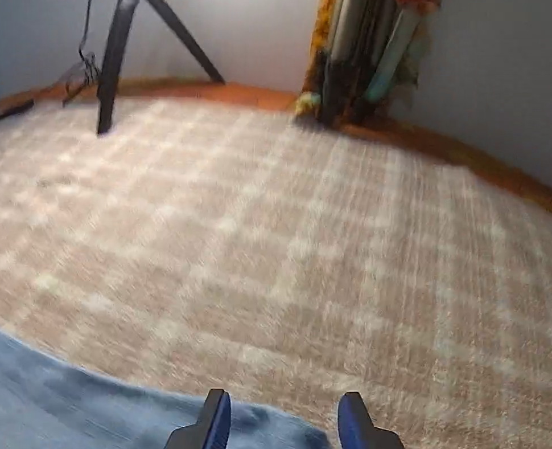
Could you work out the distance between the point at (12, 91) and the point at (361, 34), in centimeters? 65.0
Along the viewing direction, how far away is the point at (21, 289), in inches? 7.4
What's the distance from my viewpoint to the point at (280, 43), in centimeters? 38.5
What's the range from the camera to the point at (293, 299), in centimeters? 19.2
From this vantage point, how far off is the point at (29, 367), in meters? 0.145
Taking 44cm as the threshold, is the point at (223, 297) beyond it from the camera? No
